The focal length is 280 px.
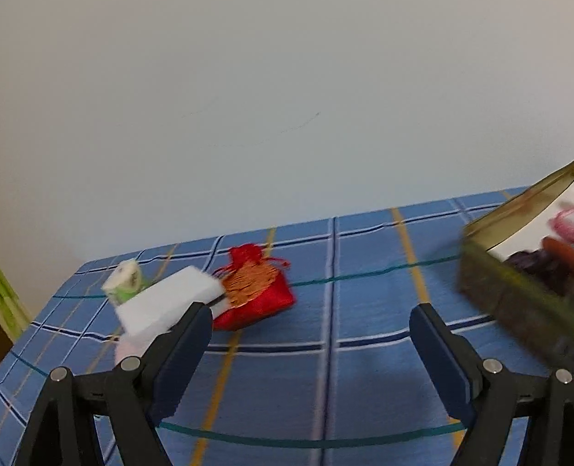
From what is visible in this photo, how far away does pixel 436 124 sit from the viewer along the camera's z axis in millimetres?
297

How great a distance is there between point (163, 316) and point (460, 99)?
38.6 cm

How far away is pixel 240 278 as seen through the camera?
257mm

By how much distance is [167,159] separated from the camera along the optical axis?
1.214 ft

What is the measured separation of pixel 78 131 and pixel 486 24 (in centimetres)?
62.3

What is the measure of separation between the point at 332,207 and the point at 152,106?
287 mm

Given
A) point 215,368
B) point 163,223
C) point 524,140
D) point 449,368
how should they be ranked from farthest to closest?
1. point 163,223
2. point 524,140
3. point 215,368
4. point 449,368

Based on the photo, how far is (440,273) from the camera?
0.229 meters

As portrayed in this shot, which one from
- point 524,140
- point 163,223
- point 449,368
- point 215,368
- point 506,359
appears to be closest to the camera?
point 449,368

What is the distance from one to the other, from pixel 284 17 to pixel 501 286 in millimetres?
340

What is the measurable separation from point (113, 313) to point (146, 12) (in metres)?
0.402

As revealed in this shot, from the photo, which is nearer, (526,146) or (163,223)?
(526,146)

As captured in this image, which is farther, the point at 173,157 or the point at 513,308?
the point at 173,157

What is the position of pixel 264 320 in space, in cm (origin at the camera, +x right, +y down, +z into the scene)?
(-2.0, 7.7, 24.0)

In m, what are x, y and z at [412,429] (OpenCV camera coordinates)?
(0.069, 0.113, 0.122)

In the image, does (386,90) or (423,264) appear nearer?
(423,264)

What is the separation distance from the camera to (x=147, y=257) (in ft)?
1.399

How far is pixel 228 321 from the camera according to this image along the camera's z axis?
0.220 m

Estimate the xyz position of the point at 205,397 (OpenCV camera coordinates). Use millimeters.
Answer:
(-62, 123, 181)

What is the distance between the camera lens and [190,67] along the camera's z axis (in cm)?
30.1

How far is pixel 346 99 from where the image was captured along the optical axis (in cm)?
30.1

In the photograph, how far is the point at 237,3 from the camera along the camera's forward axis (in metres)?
0.254

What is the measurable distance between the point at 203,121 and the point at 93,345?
0.311 metres
